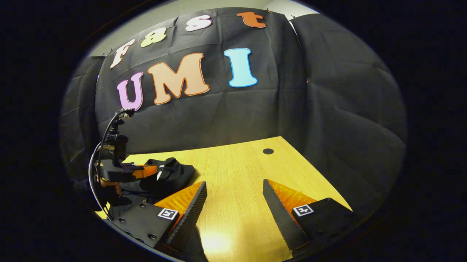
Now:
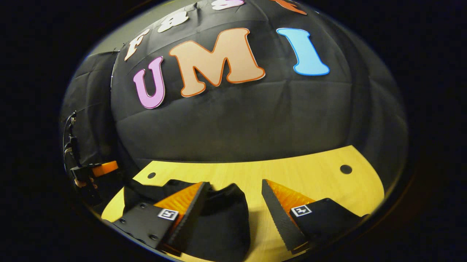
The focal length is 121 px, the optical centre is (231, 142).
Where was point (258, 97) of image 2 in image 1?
[203, 105]
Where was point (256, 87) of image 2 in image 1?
[203, 97]
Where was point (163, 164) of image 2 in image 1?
[138, 156]
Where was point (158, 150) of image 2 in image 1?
[135, 145]
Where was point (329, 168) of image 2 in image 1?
[254, 151]
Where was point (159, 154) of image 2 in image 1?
[136, 148]
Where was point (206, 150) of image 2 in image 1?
[170, 142]
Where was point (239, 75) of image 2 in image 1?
[192, 90]
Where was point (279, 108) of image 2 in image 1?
[217, 111]
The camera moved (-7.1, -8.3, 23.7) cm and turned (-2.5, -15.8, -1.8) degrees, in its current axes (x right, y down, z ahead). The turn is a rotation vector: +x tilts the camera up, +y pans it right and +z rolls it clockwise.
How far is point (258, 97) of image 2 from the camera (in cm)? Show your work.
Same point in image 1: (203, 105)
Lens distortion: too large to triangulate
Estimated depth ≈ 41.8 cm
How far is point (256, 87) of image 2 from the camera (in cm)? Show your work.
Same point in image 1: (203, 97)
Lens distortion: too large to triangulate
Estimated depth ≈ 40.1 cm
